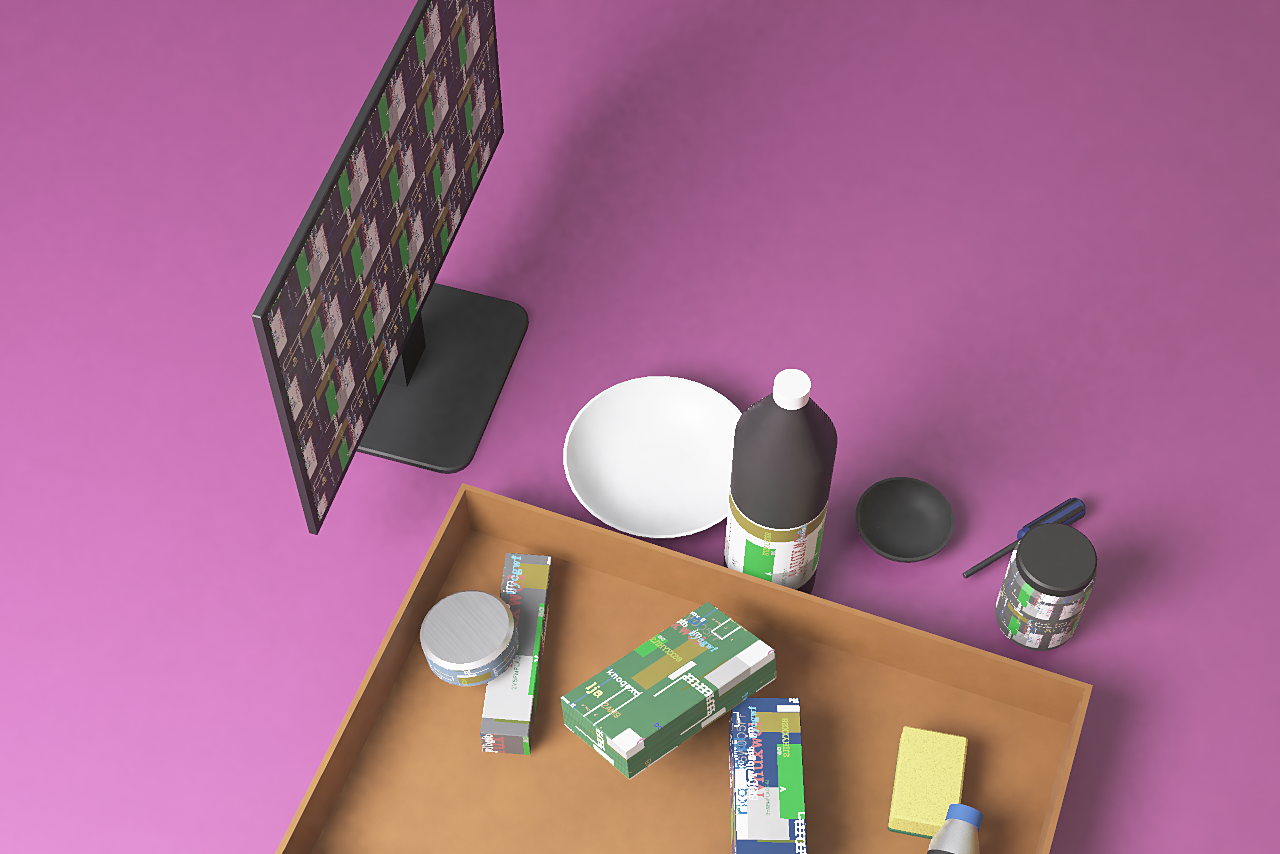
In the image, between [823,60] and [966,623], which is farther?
[823,60]

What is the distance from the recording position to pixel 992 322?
197.3cm

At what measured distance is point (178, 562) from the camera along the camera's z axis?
1.80 meters

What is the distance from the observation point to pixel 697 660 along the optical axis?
1.64 meters

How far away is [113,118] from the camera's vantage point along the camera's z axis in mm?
2131

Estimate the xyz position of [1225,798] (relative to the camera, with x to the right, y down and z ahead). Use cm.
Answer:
(51.9, 32.9, 167.3)

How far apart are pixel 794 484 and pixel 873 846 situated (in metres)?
0.33

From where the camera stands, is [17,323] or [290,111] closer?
[17,323]

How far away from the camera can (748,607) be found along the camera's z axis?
1.75 metres

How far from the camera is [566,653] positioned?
1.75 meters

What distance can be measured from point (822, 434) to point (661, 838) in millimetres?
382

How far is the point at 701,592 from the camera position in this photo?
1.76m

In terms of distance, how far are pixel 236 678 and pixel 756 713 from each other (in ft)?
1.58

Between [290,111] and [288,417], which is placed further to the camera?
[290,111]

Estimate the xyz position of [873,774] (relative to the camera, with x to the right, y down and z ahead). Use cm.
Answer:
(20.8, 30.9, 168.0)

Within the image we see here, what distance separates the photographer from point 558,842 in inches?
64.66

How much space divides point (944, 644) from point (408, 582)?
1.660 feet
